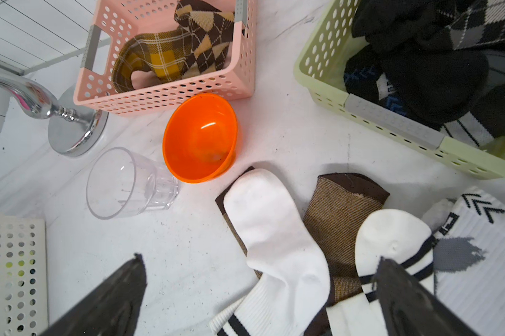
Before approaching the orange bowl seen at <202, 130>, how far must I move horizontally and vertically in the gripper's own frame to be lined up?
8.7 cm left, then 5.9 cm down
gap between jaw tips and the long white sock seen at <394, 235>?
18.0 cm
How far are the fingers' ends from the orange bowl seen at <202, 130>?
27.2 cm
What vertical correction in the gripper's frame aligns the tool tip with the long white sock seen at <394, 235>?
8.7 cm down
